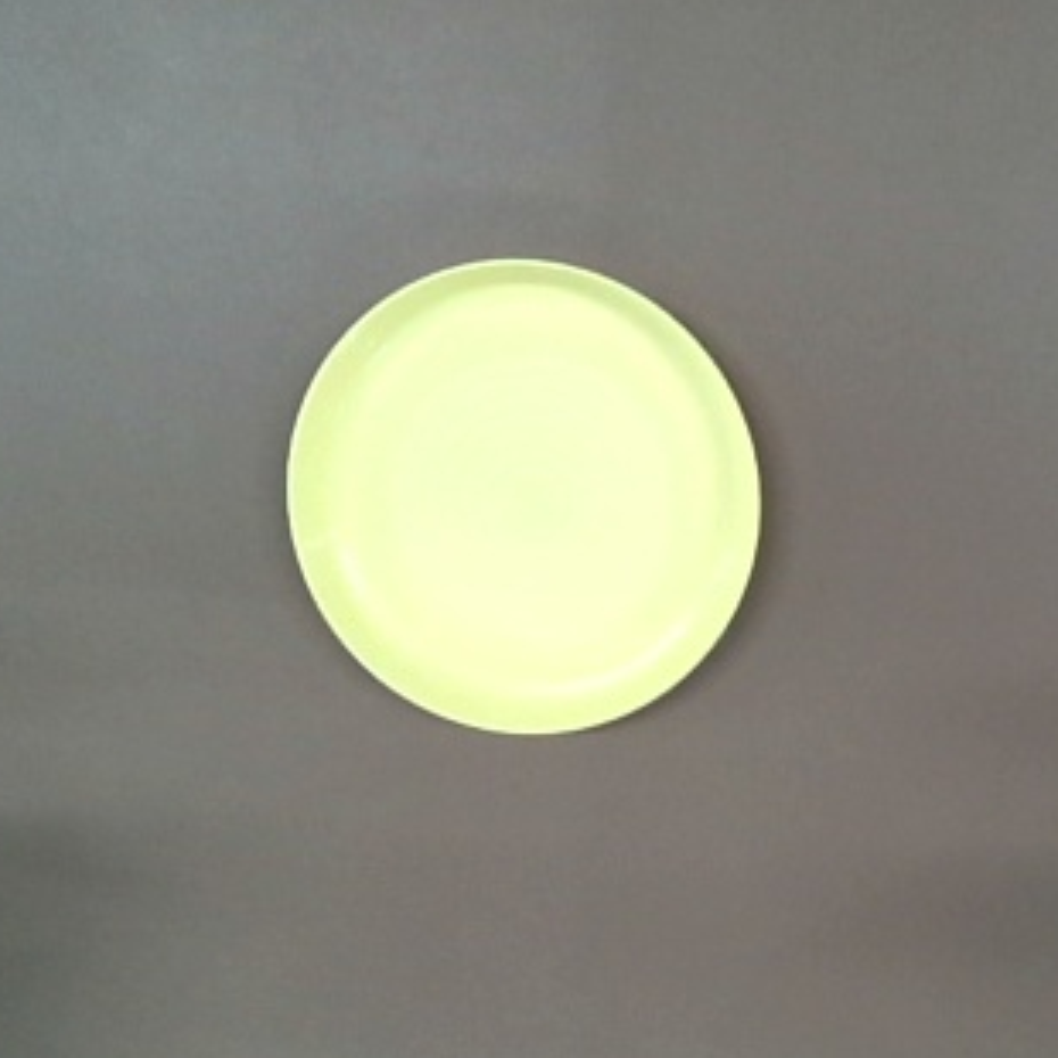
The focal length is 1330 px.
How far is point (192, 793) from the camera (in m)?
0.567
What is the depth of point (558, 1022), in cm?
58.8
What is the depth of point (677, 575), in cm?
53.4
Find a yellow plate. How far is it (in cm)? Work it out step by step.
Pixel: (523, 499)
Endpoints: (288, 498), (762, 498)
Size in the image = 762 - 288 = 474 px
True size ~ 18.9 cm
Depth = focal length * true size / size in the image = 1330 * 18.9 / 474 = 53.0 cm
